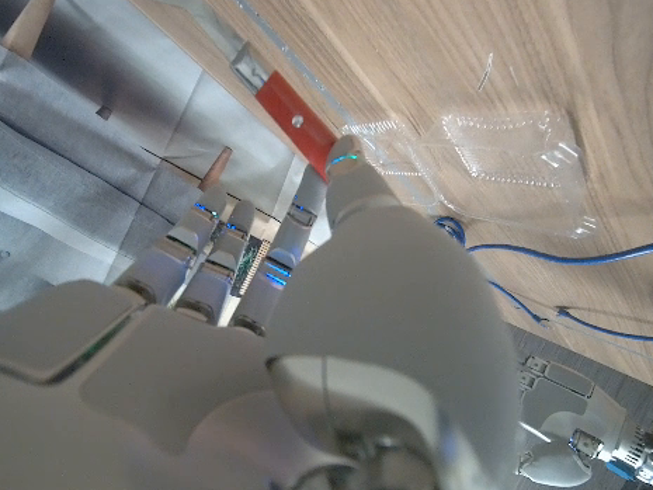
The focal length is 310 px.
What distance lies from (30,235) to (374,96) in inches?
22.82

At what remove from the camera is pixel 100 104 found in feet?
1.670

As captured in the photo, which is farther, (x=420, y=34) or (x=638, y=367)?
(x=638, y=367)

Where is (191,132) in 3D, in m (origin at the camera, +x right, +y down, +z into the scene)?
(-0.268, -0.205, 0.598)

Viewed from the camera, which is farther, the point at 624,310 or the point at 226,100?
the point at 226,100

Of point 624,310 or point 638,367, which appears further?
point 638,367

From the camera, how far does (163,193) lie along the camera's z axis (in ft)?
1.904

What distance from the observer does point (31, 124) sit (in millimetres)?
462

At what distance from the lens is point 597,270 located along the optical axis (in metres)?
0.453

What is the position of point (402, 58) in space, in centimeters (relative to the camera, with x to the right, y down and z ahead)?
(6.7, -15.7, 30.1)

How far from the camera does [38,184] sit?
1.554 feet

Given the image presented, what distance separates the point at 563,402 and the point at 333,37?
1.581 feet

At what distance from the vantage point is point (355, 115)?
1.417ft

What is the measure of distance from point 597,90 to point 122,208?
0.639m

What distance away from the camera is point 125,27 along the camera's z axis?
509mm

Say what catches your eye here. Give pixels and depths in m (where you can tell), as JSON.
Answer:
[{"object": "container", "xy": [510, 141], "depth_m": 0.321}, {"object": "blue USB cable", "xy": [586, 257]}]

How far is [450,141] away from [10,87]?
25.24 inches

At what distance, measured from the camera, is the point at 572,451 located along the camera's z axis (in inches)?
15.54
